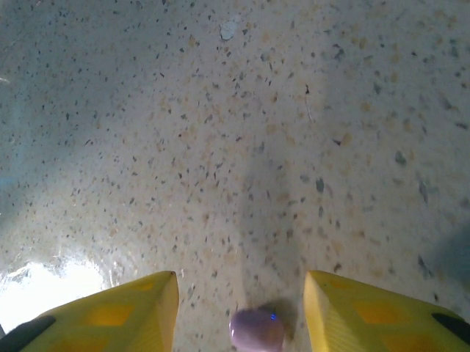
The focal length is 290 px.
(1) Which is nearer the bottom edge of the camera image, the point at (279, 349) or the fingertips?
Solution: The point at (279, 349)
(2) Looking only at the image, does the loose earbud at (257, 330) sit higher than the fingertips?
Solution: No
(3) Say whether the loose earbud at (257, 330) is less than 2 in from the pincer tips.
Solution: Yes
